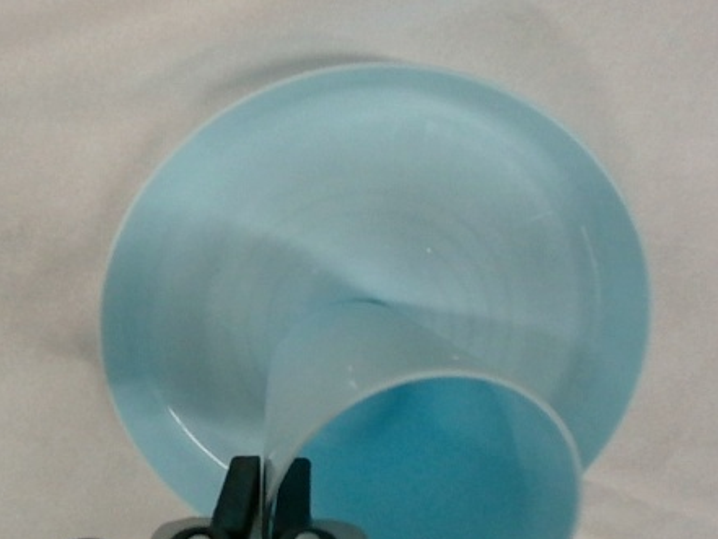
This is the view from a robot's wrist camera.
Does the camera see pixel (x=582, y=432) from a shorter distance than pixel (x=236, y=178)? Write 1 for yes and 0 for no. Answer: 0
Depth estimate for pixel (x=484, y=481), please. (Unit: inches) Answer: 7.5 inches
Please report the distance between the lens and pixel (x=114, y=349). (Unit: inches) Answer: 8.6 inches
the depth at pixel (x=179, y=290), in inches? Answer: 8.4 inches
From this vantage point, how far off is pixel (x=293, y=176), in inches? Answer: 8.1 inches
does pixel (x=21, y=98) exceed 10 inches in distance from the camera
Write 1 for yes and 0 for no. Answer: 0
